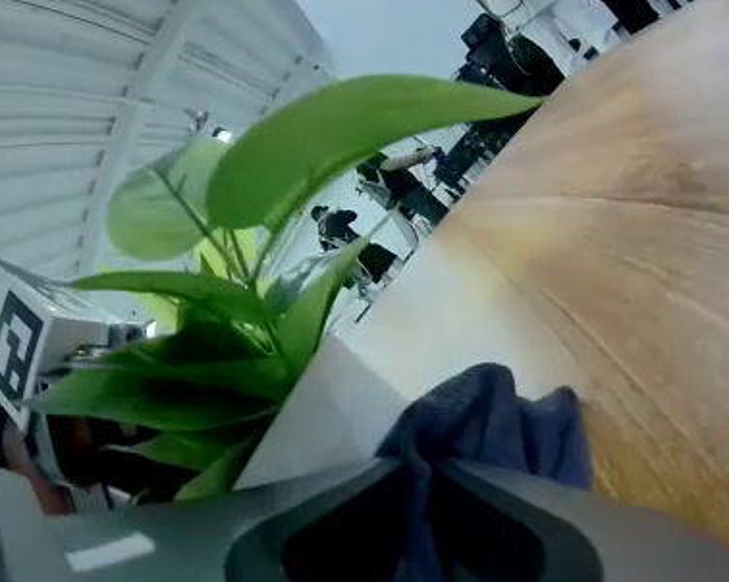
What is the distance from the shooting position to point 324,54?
276.1 centimetres

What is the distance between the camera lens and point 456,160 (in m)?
1.57

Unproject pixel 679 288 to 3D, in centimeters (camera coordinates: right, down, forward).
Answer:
(12.8, -0.4, 7.7)

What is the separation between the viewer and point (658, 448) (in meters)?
0.06

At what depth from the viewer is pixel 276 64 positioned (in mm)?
2825

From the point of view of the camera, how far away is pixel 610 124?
0.711ft

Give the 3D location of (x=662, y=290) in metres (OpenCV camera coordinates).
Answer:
(0.127, -0.003, 0.086)

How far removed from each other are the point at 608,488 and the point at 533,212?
26.7 cm

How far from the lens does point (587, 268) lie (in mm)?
142

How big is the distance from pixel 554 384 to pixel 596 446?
0.04 meters

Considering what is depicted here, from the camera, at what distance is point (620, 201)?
0.476 ft

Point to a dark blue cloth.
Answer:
(483, 428)

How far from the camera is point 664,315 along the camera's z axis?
3.12 inches

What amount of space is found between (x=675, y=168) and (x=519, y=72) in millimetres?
2499
